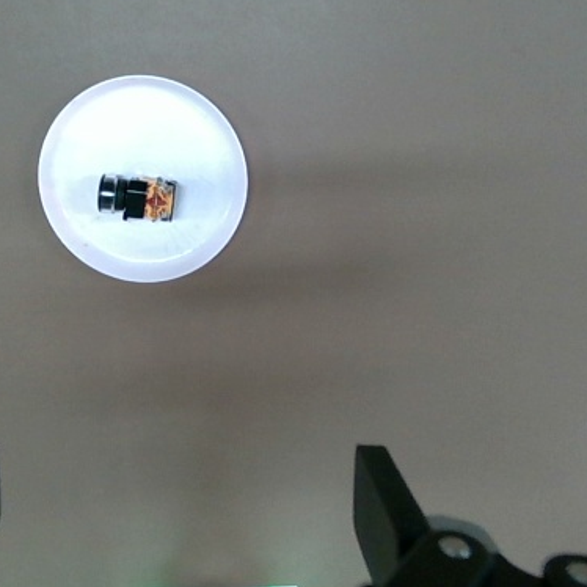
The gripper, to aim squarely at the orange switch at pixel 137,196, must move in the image up.
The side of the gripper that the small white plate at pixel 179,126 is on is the left.
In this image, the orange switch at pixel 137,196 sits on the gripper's left.
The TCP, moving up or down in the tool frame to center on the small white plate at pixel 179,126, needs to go 11.5 centimeters up.
